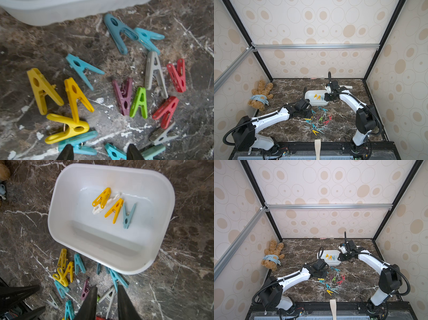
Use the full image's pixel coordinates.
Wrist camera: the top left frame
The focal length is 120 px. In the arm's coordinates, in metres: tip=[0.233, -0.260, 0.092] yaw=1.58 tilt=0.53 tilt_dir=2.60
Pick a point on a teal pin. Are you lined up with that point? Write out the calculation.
Teal pin: pixel (114, 156)
Going straight down, the gripper lands at: (84, 122)
Offset right in the image ~ 0.046 m
Offset up in the image ~ -0.053 m
Image right, in the arm's axes = (cos(yaw), sin(yaw)) = (cos(1.58), sin(1.58)) = (-0.009, 1.000)
Image up, in the arm's axes = (-sin(yaw), cos(yaw)) = (-1.000, -0.009)
Move = offset right * image right + offset up * image up = 0.046 * (-0.009, 1.000) + (-0.053) * (-1.000, -0.009) = (0.053, 0.046) m
Target = tip + move = (0.233, -0.260) + (0.053, 0.046) = (0.286, -0.214) m
Length of the move = sqrt(0.053**2 + 0.046**2) = 0.070 m
Lined up (within 0.02 m)? 0.070 >= 0.02, so no
